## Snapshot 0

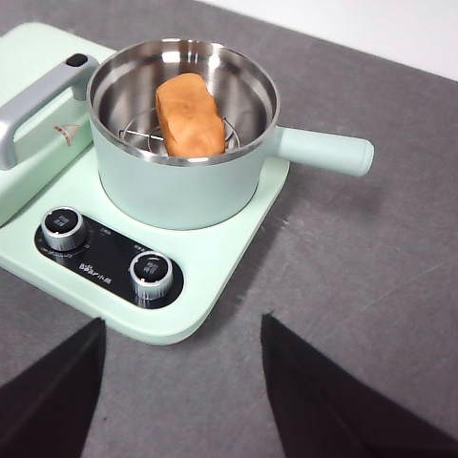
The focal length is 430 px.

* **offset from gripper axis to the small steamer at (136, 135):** 43 mm left and 8 mm up
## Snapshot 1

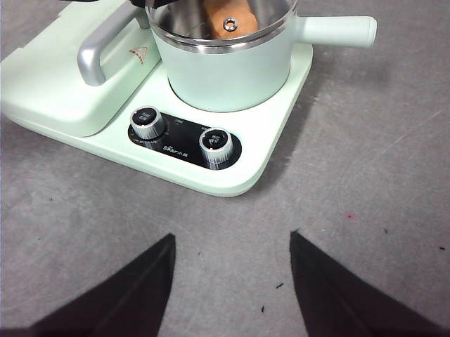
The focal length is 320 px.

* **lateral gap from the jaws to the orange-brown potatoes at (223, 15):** 7 mm left
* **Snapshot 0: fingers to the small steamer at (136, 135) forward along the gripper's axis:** 296 mm
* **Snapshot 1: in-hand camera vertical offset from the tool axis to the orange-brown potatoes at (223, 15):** 99 mm up
